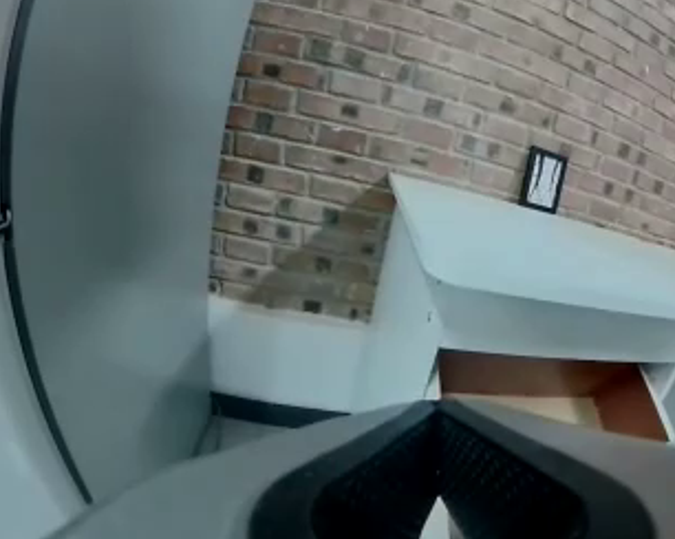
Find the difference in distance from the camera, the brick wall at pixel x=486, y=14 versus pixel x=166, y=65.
Roughly 175 millimetres farther from the camera.
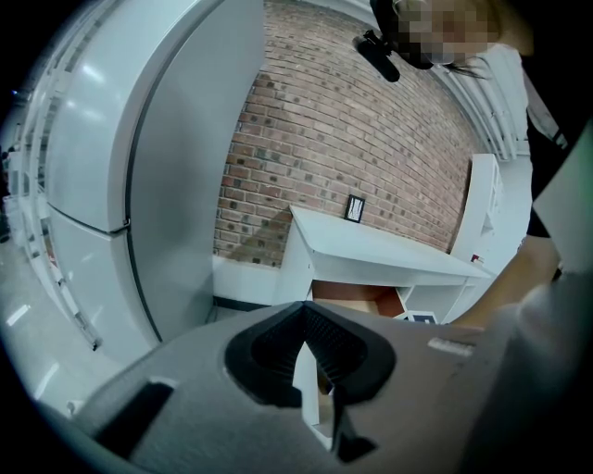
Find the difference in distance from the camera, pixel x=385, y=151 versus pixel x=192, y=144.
Roughly 446 millimetres farther from the camera.
